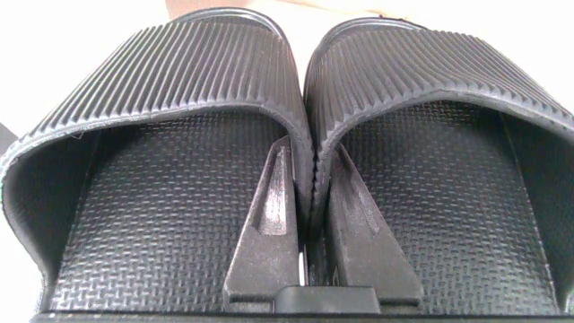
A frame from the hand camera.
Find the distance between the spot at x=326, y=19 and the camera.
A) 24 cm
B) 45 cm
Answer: B
